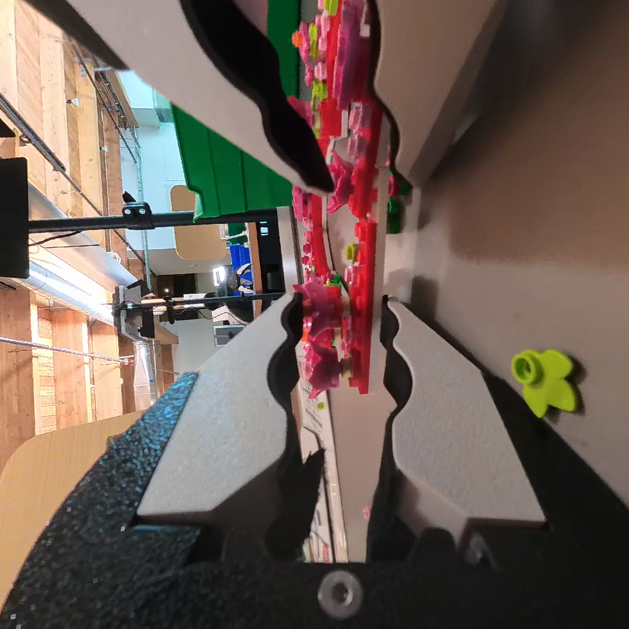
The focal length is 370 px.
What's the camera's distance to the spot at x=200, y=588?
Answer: Roughly 49 mm.
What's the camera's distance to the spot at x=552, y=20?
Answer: Roughly 71 mm.
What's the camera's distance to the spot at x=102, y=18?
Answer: Roughly 70 mm.
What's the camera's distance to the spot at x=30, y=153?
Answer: Roughly 5045 mm.
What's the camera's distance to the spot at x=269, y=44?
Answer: Roughly 88 mm.
